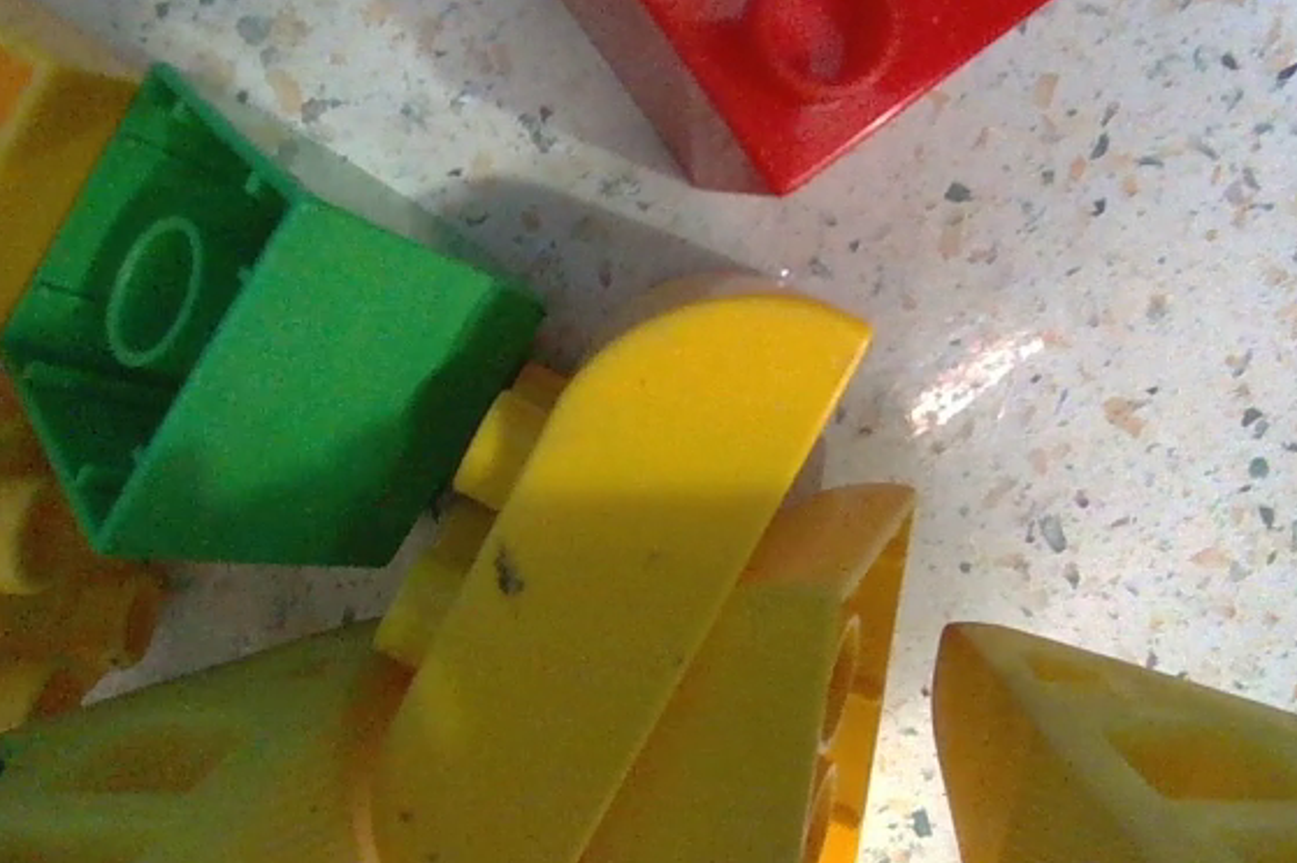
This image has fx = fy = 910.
Width of the green lego @ 254,374 please.
I'd put it at 4.1 centimeters.
What's the distance to the curved yellow lego @ 671,451 from the camera position?
Around 6.8 centimeters.
Distance from the curved yellow lego @ 671,451 to the green lego @ 254,374?
~3.2 centimeters
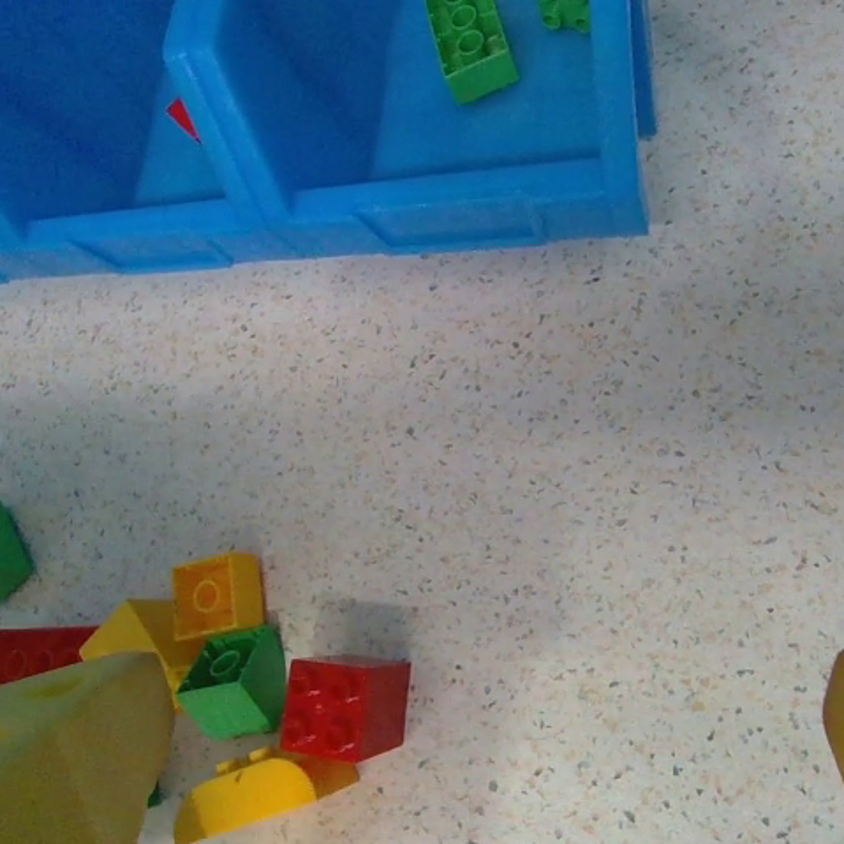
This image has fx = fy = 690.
Width of the red lego @ 347,700 please.
I'd put it at 4.4 centimeters.
What's the distance to the red lego @ 347,700 from the camera position?
Around 23.9 centimeters.
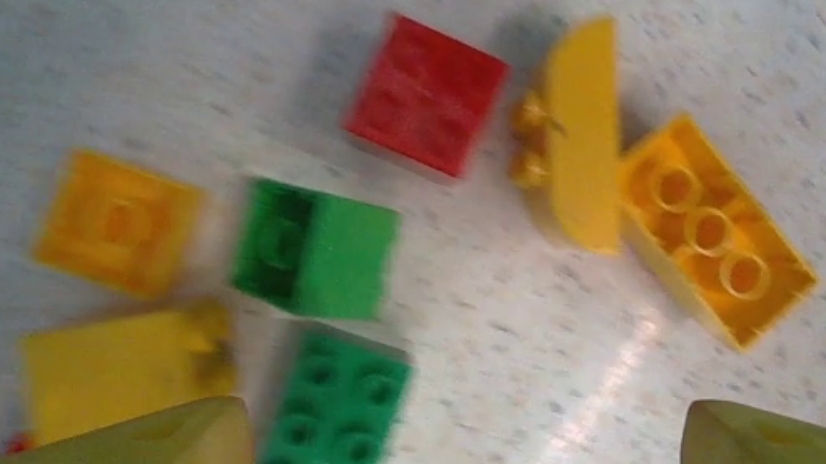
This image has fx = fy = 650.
What's the distance to the yellow brick @ 115,371 from the camera position?
Around 15.5 centimeters.
